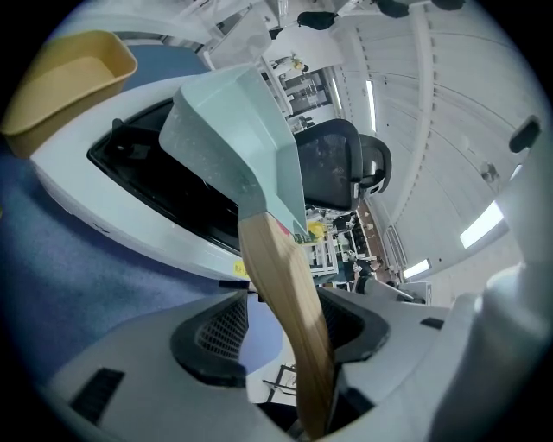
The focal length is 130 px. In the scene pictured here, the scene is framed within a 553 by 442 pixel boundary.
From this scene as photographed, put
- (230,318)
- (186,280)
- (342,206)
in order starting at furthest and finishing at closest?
(342,206) > (186,280) > (230,318)

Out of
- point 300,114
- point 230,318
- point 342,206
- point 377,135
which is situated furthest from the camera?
point 300,114

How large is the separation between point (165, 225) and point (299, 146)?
1.569 ft

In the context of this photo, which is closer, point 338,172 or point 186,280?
point 186,280

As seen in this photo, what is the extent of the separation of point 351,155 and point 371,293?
0.41 metres

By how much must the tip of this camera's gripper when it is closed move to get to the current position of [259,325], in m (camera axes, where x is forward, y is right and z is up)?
(0.114, -0.044, -0.155)

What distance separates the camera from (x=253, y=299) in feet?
0.77

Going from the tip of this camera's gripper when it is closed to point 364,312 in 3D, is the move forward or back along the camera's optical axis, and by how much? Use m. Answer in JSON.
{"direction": "back", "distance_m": 0.064}

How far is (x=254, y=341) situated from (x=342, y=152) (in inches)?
22.14

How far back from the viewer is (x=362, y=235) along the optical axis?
3.49 metres

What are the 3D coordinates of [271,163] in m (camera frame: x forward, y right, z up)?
(0.153, -0.007, 0.073)

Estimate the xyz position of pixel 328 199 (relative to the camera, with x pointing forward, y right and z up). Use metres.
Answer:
(0.661, 0.272, 0.121)

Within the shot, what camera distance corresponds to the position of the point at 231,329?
6.5 cm

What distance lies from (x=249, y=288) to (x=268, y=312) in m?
0.16

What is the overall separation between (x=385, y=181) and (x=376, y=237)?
4078 millimetres

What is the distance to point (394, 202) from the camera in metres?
2.75

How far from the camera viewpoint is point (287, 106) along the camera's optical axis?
1.17m

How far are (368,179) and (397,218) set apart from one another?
12.101ft

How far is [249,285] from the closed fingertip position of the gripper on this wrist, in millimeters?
59

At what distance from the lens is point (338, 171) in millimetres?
456

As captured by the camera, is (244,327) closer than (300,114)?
Yes

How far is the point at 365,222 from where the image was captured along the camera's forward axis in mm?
3723

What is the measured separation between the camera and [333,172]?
1.544 feet

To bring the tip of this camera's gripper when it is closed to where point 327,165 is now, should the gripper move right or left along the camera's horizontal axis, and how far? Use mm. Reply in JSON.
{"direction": "right", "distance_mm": 181}

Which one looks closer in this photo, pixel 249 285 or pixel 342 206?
pixel 249 285

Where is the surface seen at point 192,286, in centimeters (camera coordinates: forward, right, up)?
(13.8, -10.8, -8.0)

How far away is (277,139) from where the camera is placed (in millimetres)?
157
